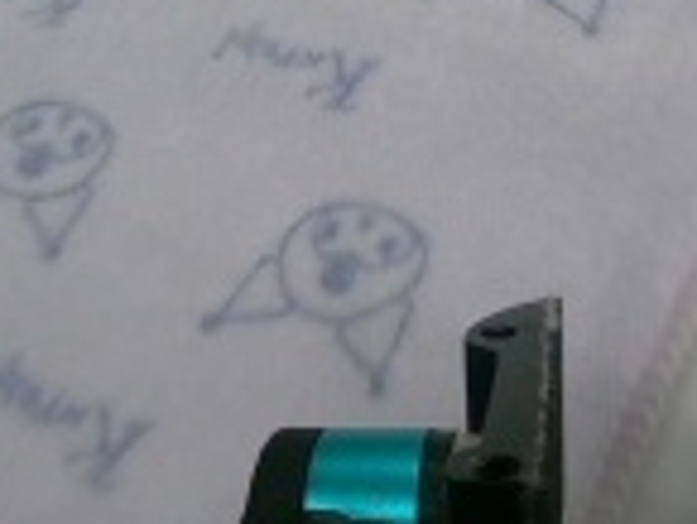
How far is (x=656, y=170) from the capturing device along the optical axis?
0.13 meters

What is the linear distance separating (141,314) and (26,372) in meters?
0.01

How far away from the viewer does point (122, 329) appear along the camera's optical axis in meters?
0.14

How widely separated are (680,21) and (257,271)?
0.228 ft

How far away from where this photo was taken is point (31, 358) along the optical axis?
0.14 meters

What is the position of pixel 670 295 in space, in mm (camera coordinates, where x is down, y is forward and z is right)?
(4, 124, 39)

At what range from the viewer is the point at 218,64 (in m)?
0.17

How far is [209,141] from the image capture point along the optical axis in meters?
0.15

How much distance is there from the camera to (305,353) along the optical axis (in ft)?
0.41

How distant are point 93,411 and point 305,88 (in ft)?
0.18

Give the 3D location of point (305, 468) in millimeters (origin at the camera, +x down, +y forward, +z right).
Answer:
(16, 81, -3)

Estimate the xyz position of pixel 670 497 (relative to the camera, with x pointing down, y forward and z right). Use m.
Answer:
(0.026, 0.110, 0.036)

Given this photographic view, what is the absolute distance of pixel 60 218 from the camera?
0.497ft

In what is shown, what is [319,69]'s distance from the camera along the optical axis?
0.16 metres

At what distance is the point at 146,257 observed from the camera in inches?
5.63

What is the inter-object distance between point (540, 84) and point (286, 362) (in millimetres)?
55
